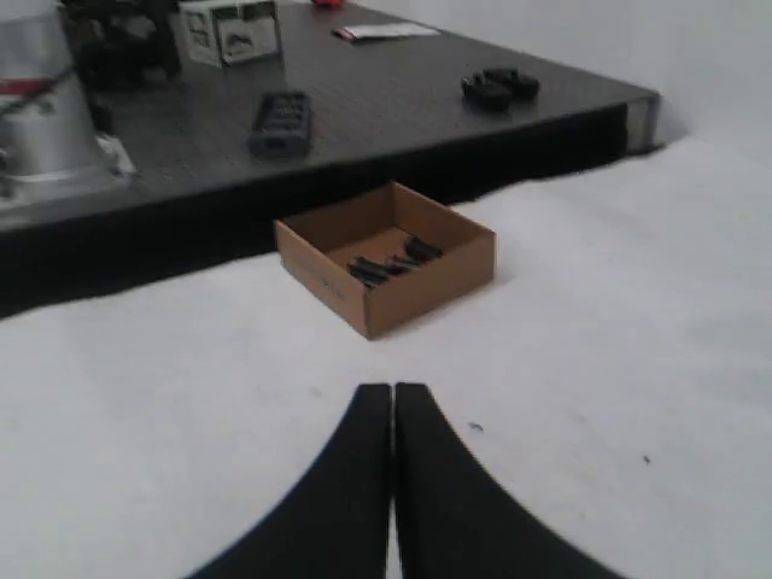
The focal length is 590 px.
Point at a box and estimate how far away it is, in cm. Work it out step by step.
Position in the image: (433, 284)
Opposite edges: (304, 286), (487, 226)
Span in the image = sqrt((487 - 304)**2 + (286 - 226)**2) = 193 px
Real span ~ 17.5 cm
Distance from the camera = focal length * real span / span in the image = 590 * 17.5 / 193 = 53.5 cm
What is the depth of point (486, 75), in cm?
89.4
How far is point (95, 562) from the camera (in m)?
0.330
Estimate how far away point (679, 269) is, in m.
0.568
